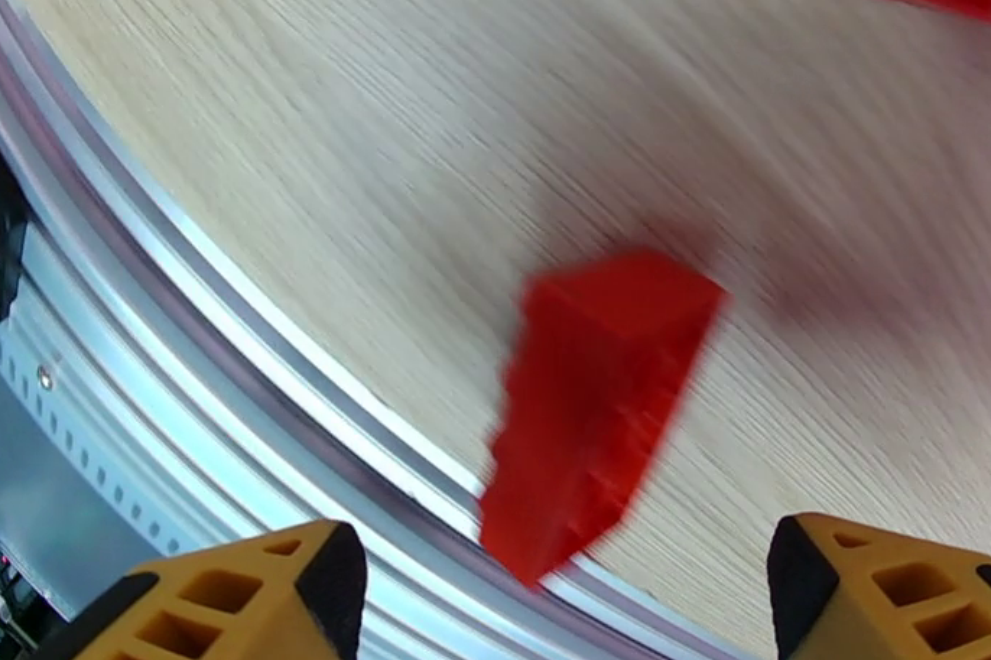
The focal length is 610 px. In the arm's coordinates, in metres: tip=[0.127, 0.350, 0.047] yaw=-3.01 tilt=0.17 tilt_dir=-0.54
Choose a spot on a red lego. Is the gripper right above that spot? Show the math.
Red lego: at (597, 406)
Going straight down, the gripper lands at: (580, 516)
Offset right in the image ≈ 0.002 m
Offset up in the image ≈ 0.024 m
Image right, in the arm's axes = (cos(yaw), sin(yaw)) = (cos(-3.01), sin(-3.01)) = (-0.991, -0.131)
Image up, in the arm's axes = (-sin(yaw), cos(yaw)) = (0.131, -0.991)
Move = offset right · image right + offset up · image up = 0.002 · (-0.991, -0.131) + 0.024 · (0.131, -0.991) = (0.001, -0.024) m
Target = tip + move = (0.127, 0.350) + (0.001, -0.024) = (0.128, 0.326) m
Length of the move = √(0.001² + (-0.024)²) = 0.024 m
Lined up (within 0.02 m)? 0.024 ≥ 0.02, so no
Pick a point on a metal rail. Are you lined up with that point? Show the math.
Metal rail: at (106, 263)
Going straight down, the gripper lands at: (580, 516)
Offset right in the image ≈ -0.143 m
Offset up in the image ≈ 0.026 m
Image right, in the arm's axes = (cos(yaw), sin(yaw)) = (cos(-3.01), sin(-3.01)) = (-0.991, -0.131)
Image up, in the arm's axes = (-sin(yaw), cos(yaw)) = (0.131, -0.991)
Move = offset right · image right + offset up · image up = -0.143 · (-0.991, -0.131) + 0.026 · (0.131, -0.991) = (0.145, -0.007) m
Target = tip + move = (0.127, 0.350) + (0.145, -0.007) = (0.272, 0.343) m
Length of the move = √(0.145² + (-0.007)²) = 0.145 m
Lined up (within 0.02 m)? 0.145 ≥ 0.02, so no
